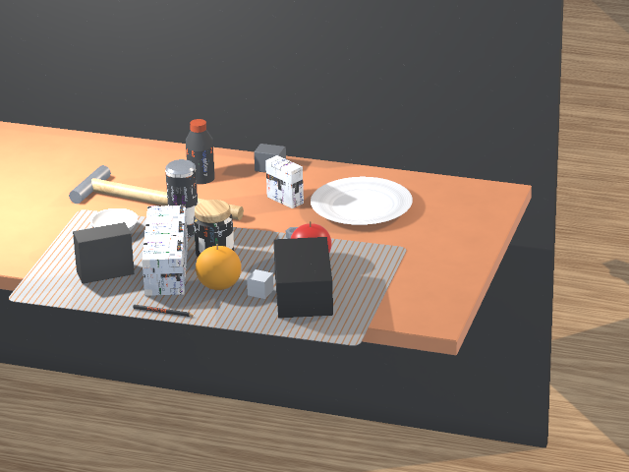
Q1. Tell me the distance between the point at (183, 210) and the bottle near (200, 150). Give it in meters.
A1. 0.24 m.

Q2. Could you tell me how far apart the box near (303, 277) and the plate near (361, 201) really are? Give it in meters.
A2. 0.40 m.

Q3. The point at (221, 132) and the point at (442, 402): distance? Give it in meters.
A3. 0.74 m.

